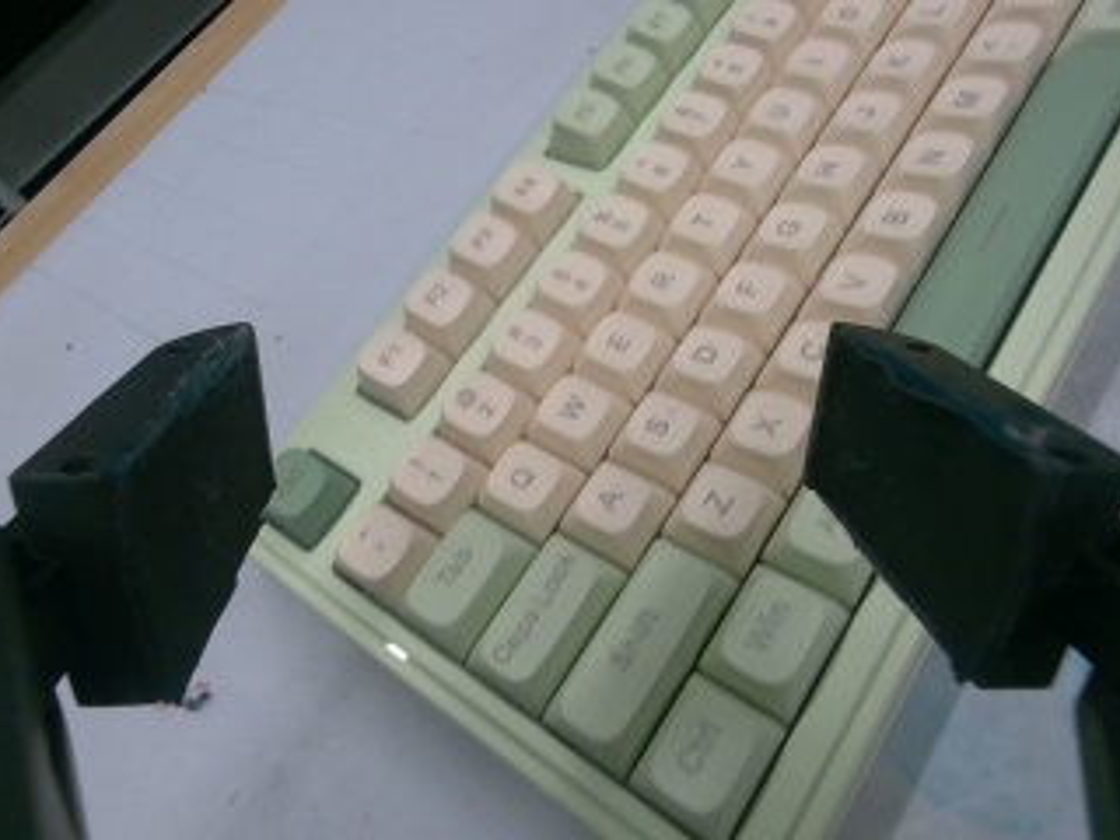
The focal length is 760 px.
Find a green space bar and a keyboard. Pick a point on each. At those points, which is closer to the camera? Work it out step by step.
Green space bar: pixel (1009, 225), depth ≈ 15.3 cm
Keyboard: pixel (803, 166), depth ≈ 17.8 cm
Depths: 15.3 < 17.8
Closer: green space bar
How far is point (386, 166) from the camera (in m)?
0.289
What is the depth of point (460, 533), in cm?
15.7
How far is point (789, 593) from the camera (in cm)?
13.2
